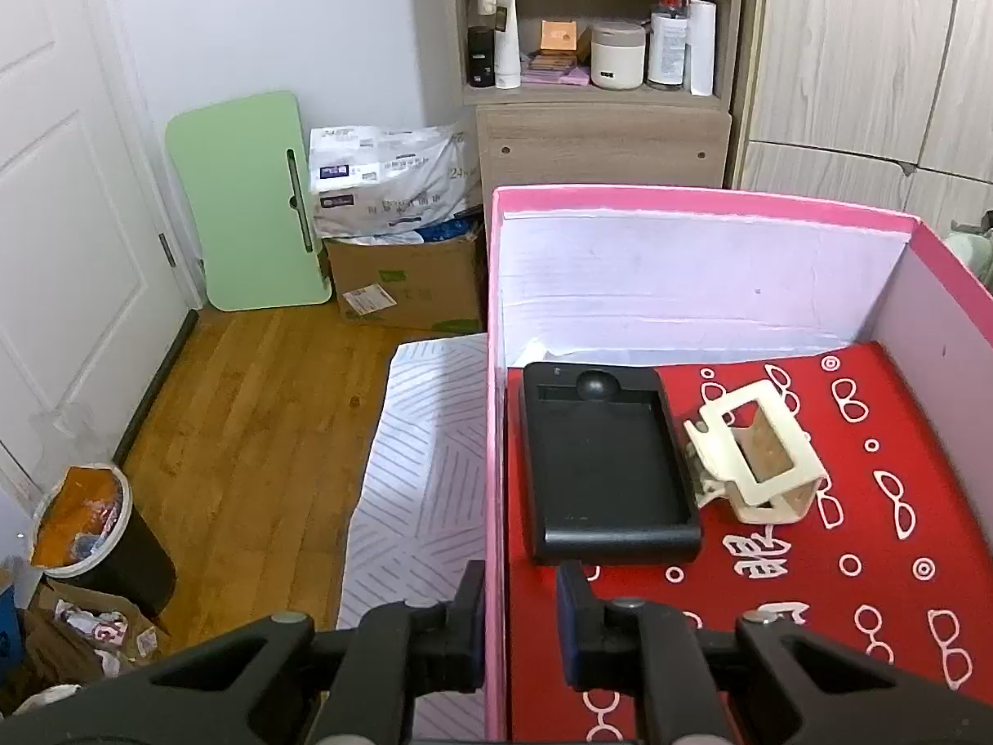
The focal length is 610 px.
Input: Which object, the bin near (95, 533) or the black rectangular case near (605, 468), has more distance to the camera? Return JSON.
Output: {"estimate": "bin"}
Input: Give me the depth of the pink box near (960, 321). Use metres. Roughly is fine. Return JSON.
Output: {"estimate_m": 0.22}
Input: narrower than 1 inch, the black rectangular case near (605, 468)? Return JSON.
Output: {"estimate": false}
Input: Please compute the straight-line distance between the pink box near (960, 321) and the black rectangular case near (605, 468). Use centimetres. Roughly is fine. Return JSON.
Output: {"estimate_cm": 18}
